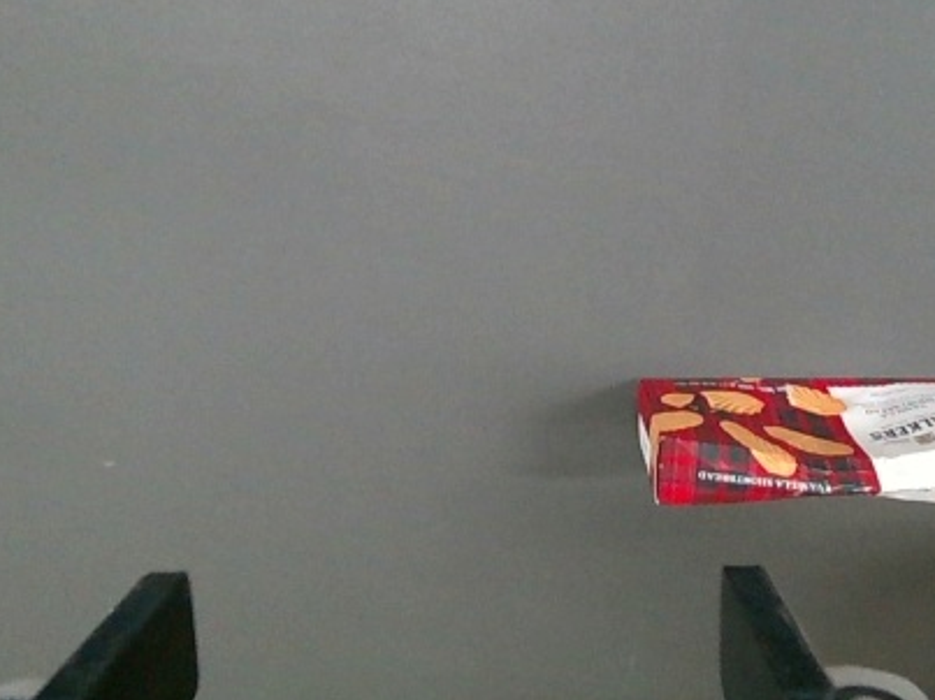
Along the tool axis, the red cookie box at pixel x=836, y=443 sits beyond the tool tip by 34.4 centimeters.
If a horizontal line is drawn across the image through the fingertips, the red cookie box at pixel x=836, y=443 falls above it.
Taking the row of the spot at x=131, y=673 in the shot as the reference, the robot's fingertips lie above it.
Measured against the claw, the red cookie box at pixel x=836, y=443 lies right.
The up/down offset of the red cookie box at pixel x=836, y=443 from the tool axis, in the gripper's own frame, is 9.5 centimeters down.
